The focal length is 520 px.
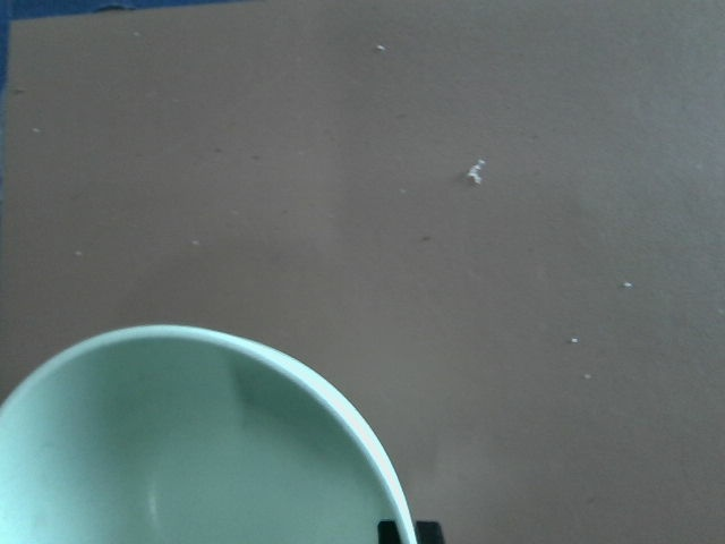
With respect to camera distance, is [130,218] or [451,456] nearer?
[451,456]

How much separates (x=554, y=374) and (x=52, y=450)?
0.17 m

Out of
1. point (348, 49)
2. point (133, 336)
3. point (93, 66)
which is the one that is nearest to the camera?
point (133, 336)

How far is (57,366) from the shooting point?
0.17m

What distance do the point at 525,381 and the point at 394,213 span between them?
0.254 feet

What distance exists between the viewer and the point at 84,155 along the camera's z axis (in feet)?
0.73

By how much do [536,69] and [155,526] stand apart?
218 mm

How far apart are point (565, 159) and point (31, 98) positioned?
0.737 ft

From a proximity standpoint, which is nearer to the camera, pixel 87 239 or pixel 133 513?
pixel 133 513

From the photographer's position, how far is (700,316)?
178 millimetres

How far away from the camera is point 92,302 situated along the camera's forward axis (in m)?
0.22

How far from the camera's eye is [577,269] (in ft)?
0.61

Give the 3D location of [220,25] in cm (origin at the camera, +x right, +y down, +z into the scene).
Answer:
(-5.9, -10.0, 21.4)

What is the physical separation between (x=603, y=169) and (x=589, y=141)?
11 millimetres

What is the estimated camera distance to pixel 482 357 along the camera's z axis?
19.1 centimetres

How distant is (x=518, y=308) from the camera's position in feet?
0.62

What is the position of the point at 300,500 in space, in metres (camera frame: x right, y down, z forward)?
(-0.023, 0.083, 0.189)

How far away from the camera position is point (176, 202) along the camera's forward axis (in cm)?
21.5

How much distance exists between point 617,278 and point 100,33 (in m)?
0.23

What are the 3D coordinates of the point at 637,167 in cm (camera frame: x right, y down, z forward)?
(9.6, -3.6, 18.3)

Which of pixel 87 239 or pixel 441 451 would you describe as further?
pixel 87 239

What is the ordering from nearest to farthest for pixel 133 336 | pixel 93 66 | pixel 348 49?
1. pixel 133 336
2. pixel 348 49
3. pixel 93 66

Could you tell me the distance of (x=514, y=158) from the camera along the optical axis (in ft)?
0.63
